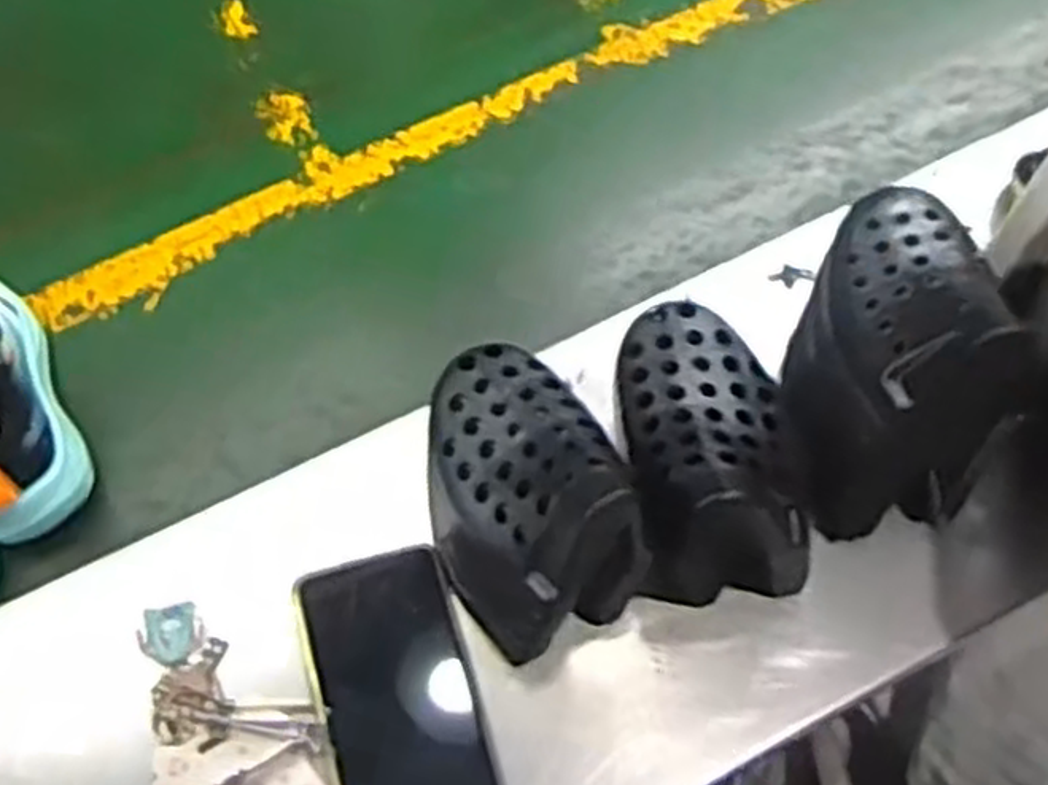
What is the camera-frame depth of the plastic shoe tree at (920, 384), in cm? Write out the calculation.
Edge pixels: (956, 216), (824, 536)
True size across the line of sight ≈ 17.0 cm
Size in pixels = √((956 - 824)² + (536 - 216)²) = 346 px
Focal length ≈ 1100 px
Distance = focal length × true size / size in pixels = 1100 × 17.0 / 346 = 54.0 cm
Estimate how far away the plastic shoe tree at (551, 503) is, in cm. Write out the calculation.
Edge pixels: (512, 344), (514, 665)
True size across the line of sight ≈ 15.0 cm
Size in pixels = √((514 - 512)² + (665 - 344)²) = 321 px
Distance = focal length × true size / size in pixels = 1100 × 15.0 / 321 = 51.4 cm
